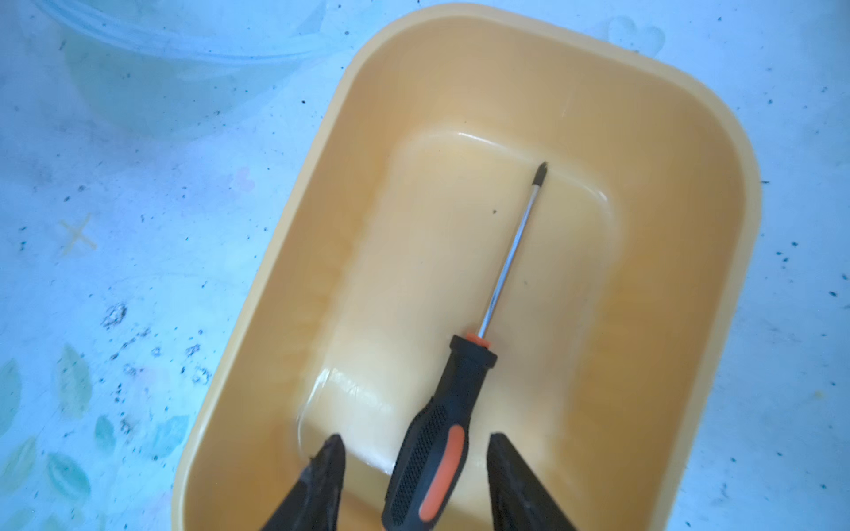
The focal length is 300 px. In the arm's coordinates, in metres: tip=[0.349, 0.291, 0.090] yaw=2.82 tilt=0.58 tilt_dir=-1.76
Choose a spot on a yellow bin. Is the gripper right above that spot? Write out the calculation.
Yellow bin: pixel (476, 93)
Going straight down, the gripper lands at: (430, 390)
Offset right in the image ≈ 0.023 m
Offset up in the image ≈ 0.145 m
Image right, in the arm's axes = (cos(yaw), sin(yaw)) = (cos(2.82), sin(2.82)) = (-0.949, 0.316)
Image up, in the arm's axes = (-sin(yaw), cos(yaw)) = (-0.316, -0.949)
Move = offset right · image right + offset up · image up = 0.023 · (-0.949, 0.316) + 0.145 · (-0.316, -0.949) = (-0.068, -0.130) m
New position = tip + move = (0.349, 0.291) + (-0.068, -0.130) = (0.281, 0.161) m
Distance to move = √((-0.068)² + (-0.130)²) = 0.147 m
Lined up (within 0.02 m)? 0.147 ≥ 0.02, so no
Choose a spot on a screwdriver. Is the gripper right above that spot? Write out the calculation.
Screwdriver: pixel (435, 445)
Going straight down, the gripper lands at: (430, 390)
Offset right in the image ≈ 0.003 m
Offset up in the image ≈ -0.020 m
Image right, in the arm's axes = (cos(yaw), sin(yaw)) = (cos(2.82), sin(2.82)) = (-0.949, 0.316)
Image up, in the arm's axes = (-sin(yaw), cos(yaw)) = (-0.316, -0.949)
Move = offset right · image right + offset up · image up = 0.003 · (-0.949, 0.316) + (-0.020) · (-0.316, -0.949) = (0.003, 0.020) m
New position = tip + move = (0.349, 0.291) + (0.003, 0.020) = (0.352, 0.311) m
Distance to move = √(0.003² + 0.020²) = 0.02022 m
Lined up (within 0.02 m)? 0.02022 ≥ 0.02, so no
